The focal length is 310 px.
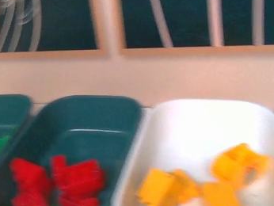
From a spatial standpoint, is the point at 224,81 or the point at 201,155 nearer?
the point at 201,155

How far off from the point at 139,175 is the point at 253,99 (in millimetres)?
247

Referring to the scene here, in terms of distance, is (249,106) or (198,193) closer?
(198,193)

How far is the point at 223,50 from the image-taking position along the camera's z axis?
0.493m

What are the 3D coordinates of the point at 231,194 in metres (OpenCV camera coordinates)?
(0.102, 0.100, 0.346)

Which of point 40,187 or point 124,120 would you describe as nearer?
point 40,187

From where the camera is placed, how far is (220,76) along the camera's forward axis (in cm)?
51.4

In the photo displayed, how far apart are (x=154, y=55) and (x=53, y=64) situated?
0.187 metres

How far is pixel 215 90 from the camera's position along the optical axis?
1.729 feet

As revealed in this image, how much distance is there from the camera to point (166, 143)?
1.526 ft

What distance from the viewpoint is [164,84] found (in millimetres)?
542

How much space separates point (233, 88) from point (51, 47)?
313mm

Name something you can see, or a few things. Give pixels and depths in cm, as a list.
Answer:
- white tub (203,131): 46.7 cm

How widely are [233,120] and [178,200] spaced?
0.483 ft

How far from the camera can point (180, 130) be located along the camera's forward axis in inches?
18.56

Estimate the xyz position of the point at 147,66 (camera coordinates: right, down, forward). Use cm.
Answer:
(1.6, -6.0, 53.1)

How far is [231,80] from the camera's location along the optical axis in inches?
20.21

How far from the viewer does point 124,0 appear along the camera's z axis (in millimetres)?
483
